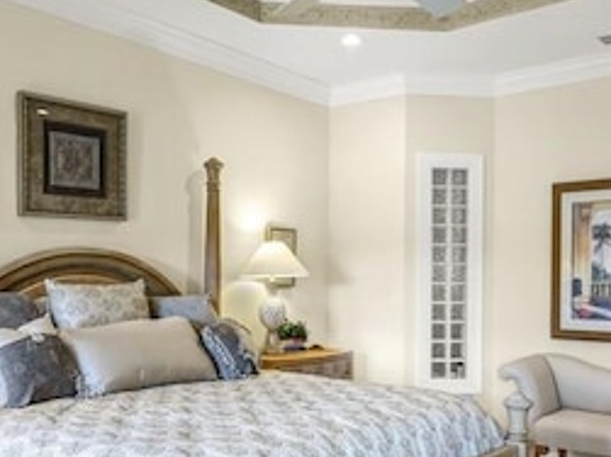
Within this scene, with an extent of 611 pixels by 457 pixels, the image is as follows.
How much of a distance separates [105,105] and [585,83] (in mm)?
3346

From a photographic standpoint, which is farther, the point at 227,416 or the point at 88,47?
the point at 88,47

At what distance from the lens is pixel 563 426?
4.25 m

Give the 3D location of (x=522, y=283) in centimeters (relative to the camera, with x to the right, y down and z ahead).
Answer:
(167, 44, 520)

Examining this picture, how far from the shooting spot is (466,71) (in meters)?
5.28

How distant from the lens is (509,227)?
5.30m

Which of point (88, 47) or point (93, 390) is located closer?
point (93, 390)

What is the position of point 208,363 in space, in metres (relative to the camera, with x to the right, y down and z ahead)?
(-0.50, 0.71, 3.45)

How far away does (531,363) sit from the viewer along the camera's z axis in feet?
15.2

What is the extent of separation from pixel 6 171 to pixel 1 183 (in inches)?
2.8

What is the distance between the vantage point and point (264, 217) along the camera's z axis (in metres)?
5.21

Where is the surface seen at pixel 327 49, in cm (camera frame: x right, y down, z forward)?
(15, -124, 489)

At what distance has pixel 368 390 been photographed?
10.5ft

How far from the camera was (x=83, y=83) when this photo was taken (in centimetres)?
408

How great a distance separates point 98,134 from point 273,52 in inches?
58.6

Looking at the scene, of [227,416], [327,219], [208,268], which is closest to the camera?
[227,416]

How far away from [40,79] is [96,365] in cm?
176

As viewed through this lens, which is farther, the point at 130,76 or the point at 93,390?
the point at 130,76

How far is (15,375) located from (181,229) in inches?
78.2

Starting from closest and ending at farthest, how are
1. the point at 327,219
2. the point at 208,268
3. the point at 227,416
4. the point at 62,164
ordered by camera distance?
the point at 227,416, the point at 62,164, the point at 208,268, the point at 327,219

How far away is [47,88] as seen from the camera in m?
3.90

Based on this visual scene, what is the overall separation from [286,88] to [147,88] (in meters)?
1.33

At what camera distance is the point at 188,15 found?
14.1 feet
